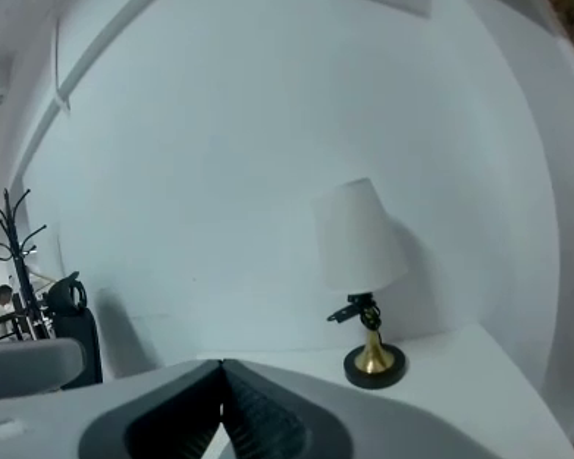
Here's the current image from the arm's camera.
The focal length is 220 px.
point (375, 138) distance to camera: 50.6 cm
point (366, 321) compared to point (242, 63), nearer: Point (366, 321)
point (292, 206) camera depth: 56.4 cm
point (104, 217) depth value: 75.1 cm
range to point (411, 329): 51.3 cm
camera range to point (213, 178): 60.9 cm
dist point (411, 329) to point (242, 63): 82.3 cm
